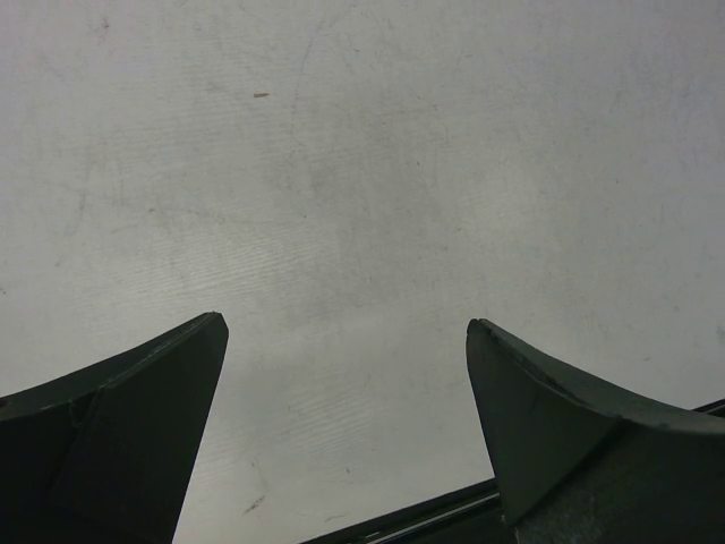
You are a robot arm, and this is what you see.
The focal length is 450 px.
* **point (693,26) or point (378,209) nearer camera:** Point (378,209)
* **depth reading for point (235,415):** 329 mm
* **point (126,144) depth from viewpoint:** 329 mm
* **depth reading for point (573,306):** 390 mm
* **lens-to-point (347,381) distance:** 347 mm
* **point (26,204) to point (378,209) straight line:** 257 mm
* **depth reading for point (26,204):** 313 mm
